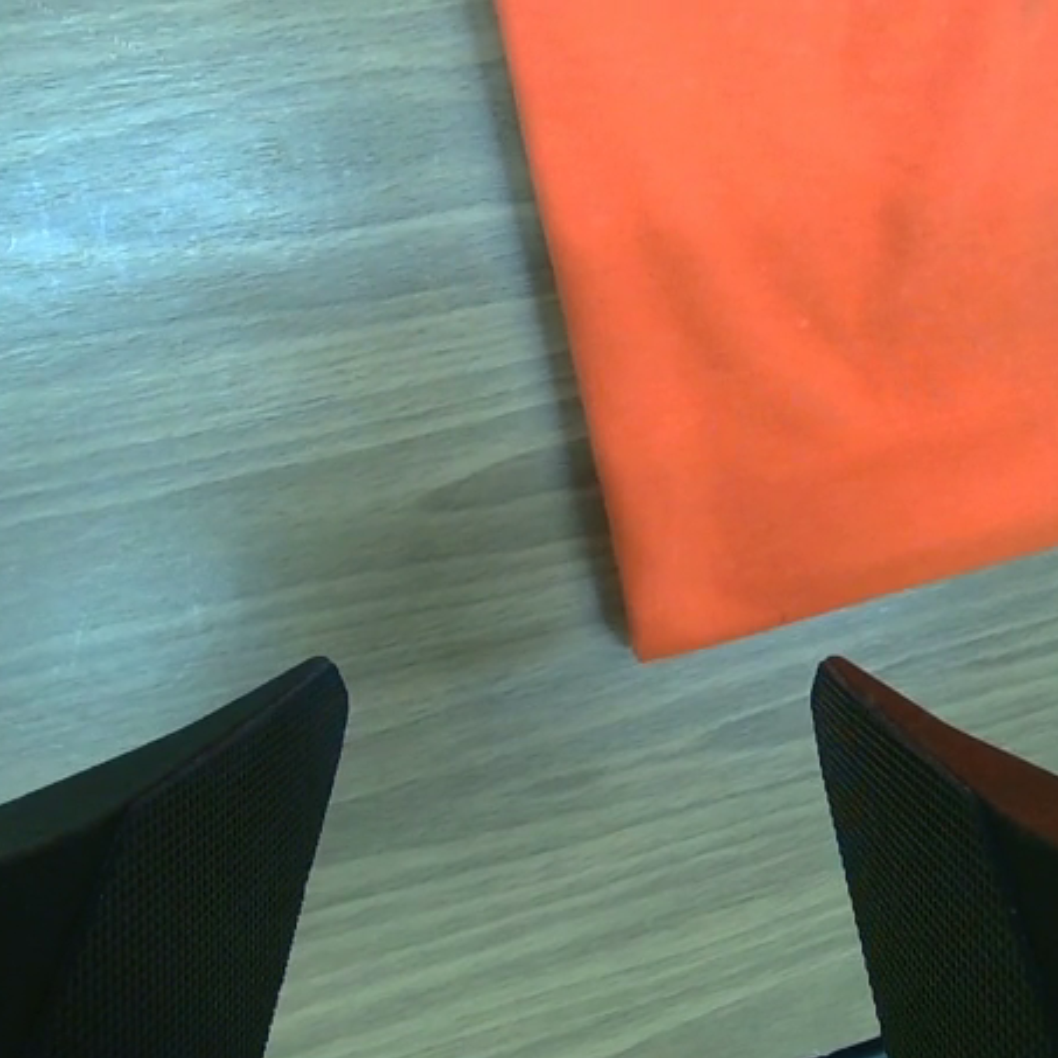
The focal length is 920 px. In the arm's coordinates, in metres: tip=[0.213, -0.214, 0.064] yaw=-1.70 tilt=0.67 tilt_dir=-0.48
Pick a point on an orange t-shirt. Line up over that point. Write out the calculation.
Orange t-shirt: at (944, 286)
Spot straight below the gripper: (518, 594)
Offset right in the picture ≈ 0.090 m
Offset up in the picture ≈ 0.064 m
Picture right, in the arm's axes = (cos(yaw), sin(yaw)) = (cos(-1.70), sin(-1.70)) = (-0.129, -0.992)
Picture up, in the arm's axes = (-sin(yaw), cos(yaw)) = (0.992, -0.129)
Move = offset right × picture right + offset up × picture up = 0.090 × (-0.129, -0.992) + 0.064 × (0.992, -0.129) = (0.052, -0.098) m
Target = tip + move = (0.213, -0.214) + (0.052, -0.098) = (0.265, -0.312) m
Length of the move = √(0.052² + (-0.098)²) = 0.111 m
Lined up before the move (within 0.02 m)? 0.111 ≥ 0.02, so no
